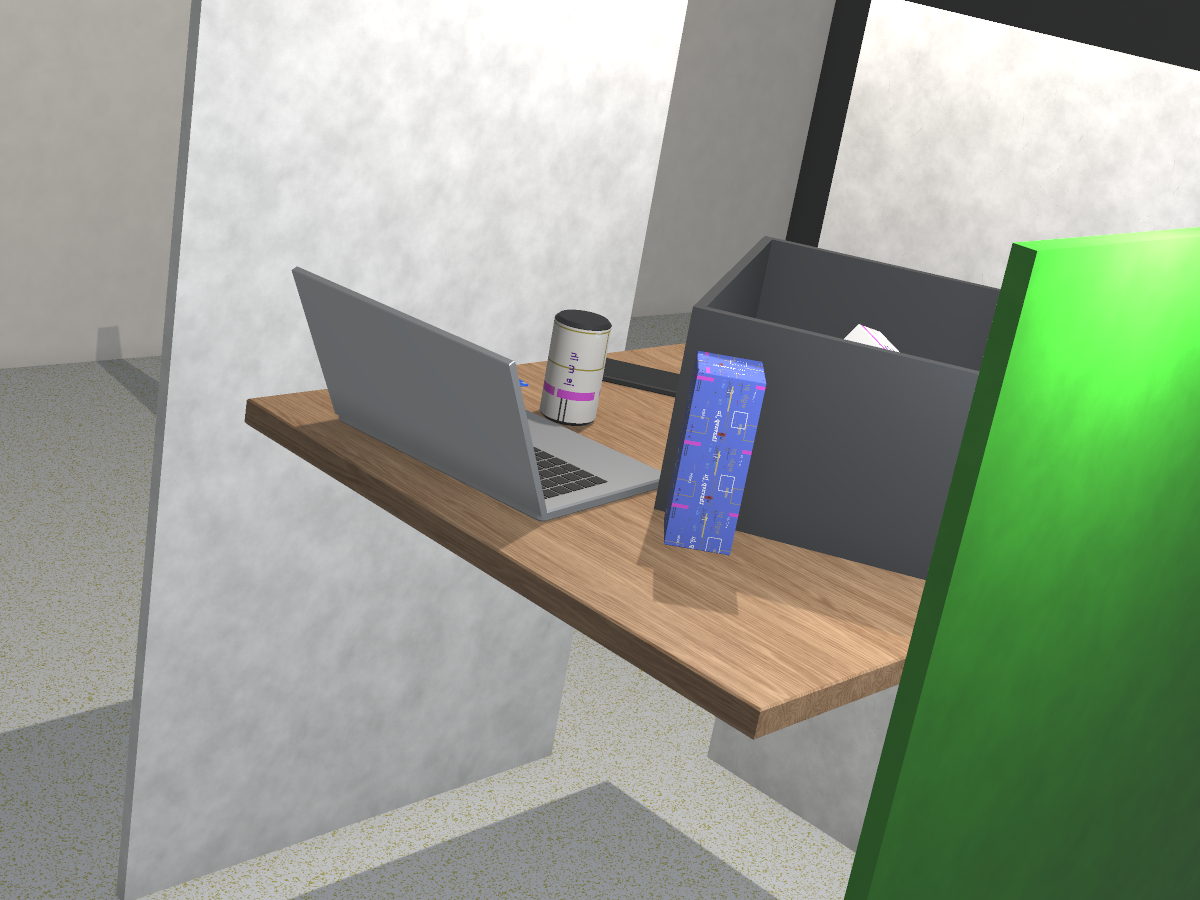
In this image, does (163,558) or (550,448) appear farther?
(163,558)

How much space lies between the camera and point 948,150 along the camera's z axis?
92.63 inches

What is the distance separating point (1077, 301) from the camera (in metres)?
1.23

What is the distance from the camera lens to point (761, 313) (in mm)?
2090

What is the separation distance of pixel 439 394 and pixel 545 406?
30.8cm

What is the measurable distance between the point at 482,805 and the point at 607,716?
0.38 metres

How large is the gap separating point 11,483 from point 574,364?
1822 millimetres

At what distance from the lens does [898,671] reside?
5.079 ft

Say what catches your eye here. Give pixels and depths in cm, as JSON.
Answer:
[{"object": "laptop", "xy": [456, 407], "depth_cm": 167.9}]

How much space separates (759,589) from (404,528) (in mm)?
813

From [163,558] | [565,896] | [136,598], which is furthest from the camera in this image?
[136,598]

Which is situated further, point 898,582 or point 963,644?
point 898,582

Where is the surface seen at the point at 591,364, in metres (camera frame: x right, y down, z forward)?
(-0.010, -0.097, 1.953)

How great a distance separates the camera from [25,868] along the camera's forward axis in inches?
88.75

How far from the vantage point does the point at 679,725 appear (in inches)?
114.64

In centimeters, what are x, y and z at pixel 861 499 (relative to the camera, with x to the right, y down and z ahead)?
(26.1, 4.9, 171.7)

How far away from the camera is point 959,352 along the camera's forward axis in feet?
6.69

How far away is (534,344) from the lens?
93.62 inches
